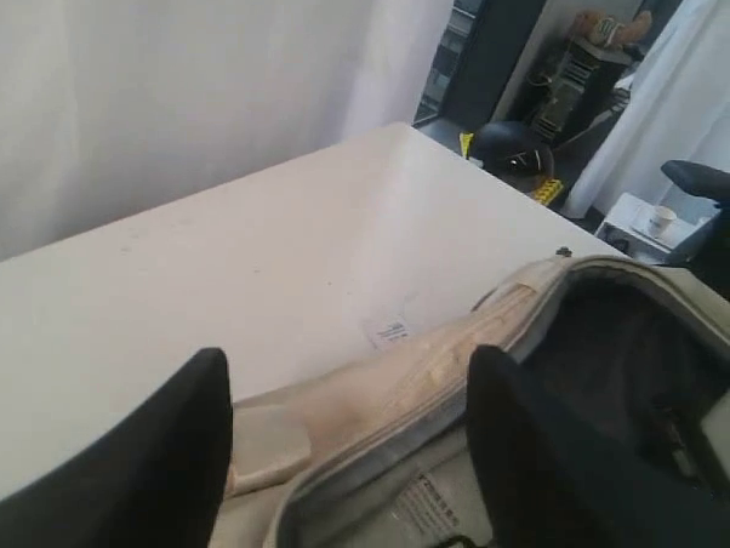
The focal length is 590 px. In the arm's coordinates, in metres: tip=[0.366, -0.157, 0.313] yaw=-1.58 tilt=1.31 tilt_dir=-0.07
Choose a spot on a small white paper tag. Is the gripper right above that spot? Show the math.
Small white paper tag: at (387, 331)
Spot straight below the gripper: below the picture
Offset right in the picture ≈ 0.110 m
Offset up in the picture ≈ 0.316 m
Picture right, in the arm's axes = (cos(yaw), sin(yaw)) = (cos(-1.58), sin(-1.58)) = (-0.009, -1.000)
Picture up, in the arm's axes = (-sin(yaw), cos(yaw)) = (1.000, -0.009)
Move = offset right * picture right + offset up * picture up = 0.110 * (-0.009, -1.000) + 0.316 * (1.000, -0.009) = (0.315, -0.113) m
Target = tip + move = (0.366, -0.157) + (0.315, -0.113) = (0.681, -0.270) m
Distance to move = sqrt(0.315^2 + (-0.113)^2) = 0.335 m
Lined up (within 0.02 m)? 0.335 >= 0.02, so no
